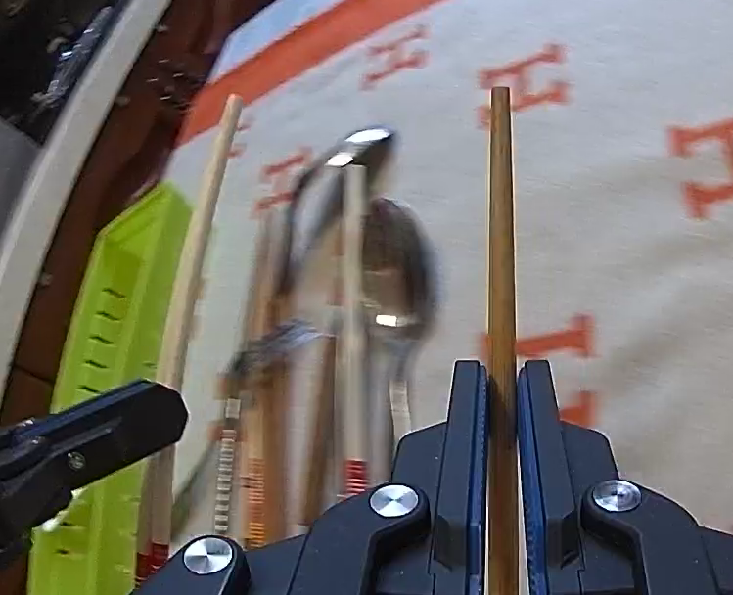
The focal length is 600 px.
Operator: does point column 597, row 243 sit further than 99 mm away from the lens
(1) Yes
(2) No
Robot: 1
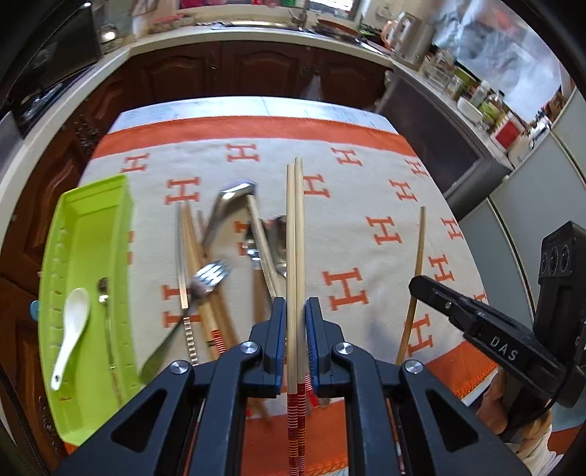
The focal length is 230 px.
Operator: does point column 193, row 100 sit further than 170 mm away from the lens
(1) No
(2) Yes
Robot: 2
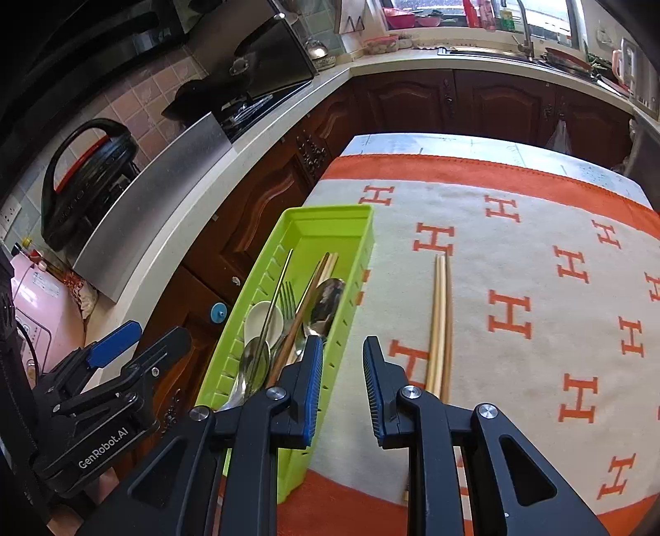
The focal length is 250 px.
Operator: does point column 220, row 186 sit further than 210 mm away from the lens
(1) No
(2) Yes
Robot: 2
